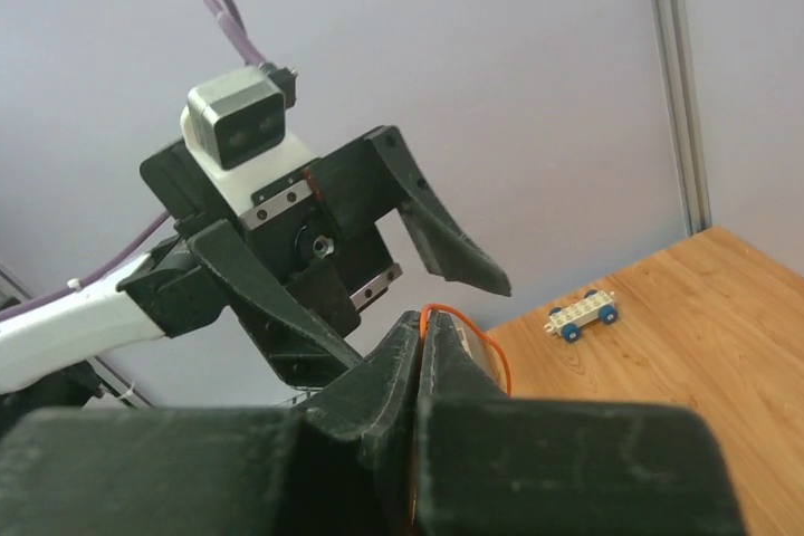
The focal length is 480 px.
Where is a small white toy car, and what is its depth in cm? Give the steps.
Position in the image: (593, 307)
Endpoints: (547, 332), (614, 301)
Size in the image = sqrt((614 - 547)**2 + (332 - 301)**2) = 74 px
Actual size ~ 11.2 cm
Distance = focal length * actual size / size in the image = 480 * 11.2 / 74 = 72.6 cm
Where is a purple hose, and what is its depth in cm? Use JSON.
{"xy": [38, 302], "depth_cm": 39.4}
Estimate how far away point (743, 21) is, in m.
0.561
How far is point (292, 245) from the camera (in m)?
0.283
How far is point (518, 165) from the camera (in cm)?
74.8
